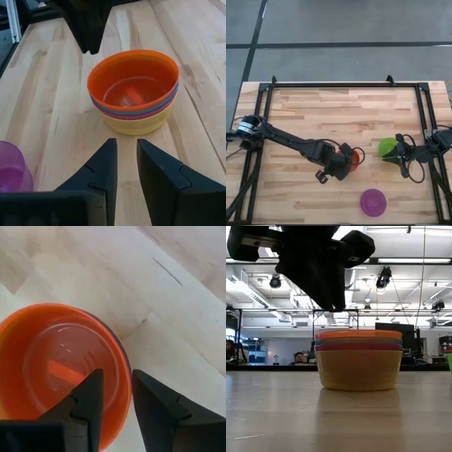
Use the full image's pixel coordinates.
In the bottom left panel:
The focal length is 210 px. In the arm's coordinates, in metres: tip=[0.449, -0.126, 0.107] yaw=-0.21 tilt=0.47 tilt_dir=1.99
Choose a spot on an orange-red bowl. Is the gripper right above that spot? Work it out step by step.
Orange-red bowl: pixel (53, 365)
Where the gripper would land: (136, 365)
Offset right in the picture ≈ -0.068 m
Offset up in the picture ≈ 0.001 m
Picture right, in the arm's axes = (cos(yaw), sin(yaw)) = (cos(-0.21), sin(-0.21)) = (0.978, -0.208)
Picture up, in the arm's axes = (-sin(yaw), cos(yaw)) = (0.208, 0.978)
Move = offset right * picture right + offset up * picture up = -0.068 * (0.978, -0.208) + 0.001 * (0.208, 0.978) = (-0.066, 0.015) m
New position = tip + move = (0.449, -0.126) + (-0.066, 0.015) = (0.383, -0.111) m
Distance to move = sqrt((-0.066)^2 + 0.015^2) = 0.068 m
Lined up (within 0.02 m)? 0.068 >= 0.02, so no
